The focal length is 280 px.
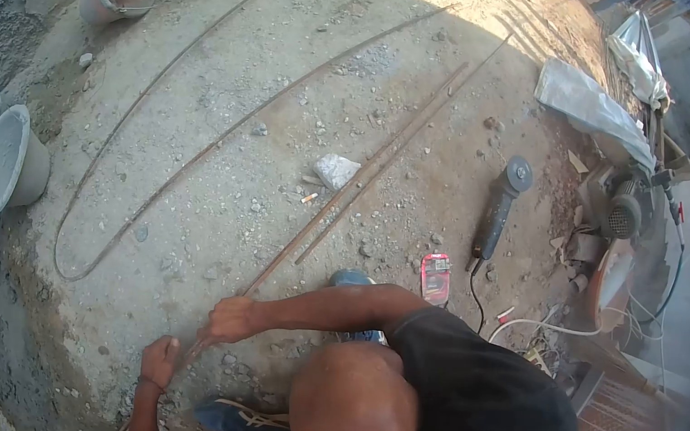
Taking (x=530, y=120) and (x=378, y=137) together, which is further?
(x=530, y=120)

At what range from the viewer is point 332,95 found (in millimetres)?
617

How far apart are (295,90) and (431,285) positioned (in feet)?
1.844

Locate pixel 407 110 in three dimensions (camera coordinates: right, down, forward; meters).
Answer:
(0.160, -0.264, 0.657)

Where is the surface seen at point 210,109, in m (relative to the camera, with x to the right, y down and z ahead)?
(-0.293, -0.238, 0.533)

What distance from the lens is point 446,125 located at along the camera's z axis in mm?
684

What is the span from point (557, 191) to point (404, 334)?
2.681 ft

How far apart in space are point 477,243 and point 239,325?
1.878 feet

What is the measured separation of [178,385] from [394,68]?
0.972 m

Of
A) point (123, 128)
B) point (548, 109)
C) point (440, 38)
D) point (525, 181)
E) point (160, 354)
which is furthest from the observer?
point (548, 109)

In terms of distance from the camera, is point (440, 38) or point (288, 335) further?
point (440, 38)

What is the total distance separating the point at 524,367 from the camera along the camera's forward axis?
16.8 cm

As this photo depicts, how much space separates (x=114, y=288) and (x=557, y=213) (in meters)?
1.240

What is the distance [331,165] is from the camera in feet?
1.828

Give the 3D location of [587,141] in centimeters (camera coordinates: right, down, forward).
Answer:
(102.3, -32.3, 80.3)

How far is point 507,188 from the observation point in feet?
2.072

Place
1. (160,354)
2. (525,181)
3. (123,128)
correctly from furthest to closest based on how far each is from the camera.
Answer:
(525,181), (123,128), (160,354)

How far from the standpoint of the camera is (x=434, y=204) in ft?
2.172

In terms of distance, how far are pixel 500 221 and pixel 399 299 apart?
44.2cm

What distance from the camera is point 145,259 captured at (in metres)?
0.458

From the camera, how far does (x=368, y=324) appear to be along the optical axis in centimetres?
32.9

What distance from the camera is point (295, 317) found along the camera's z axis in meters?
0.395

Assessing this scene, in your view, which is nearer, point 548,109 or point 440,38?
point 440,38
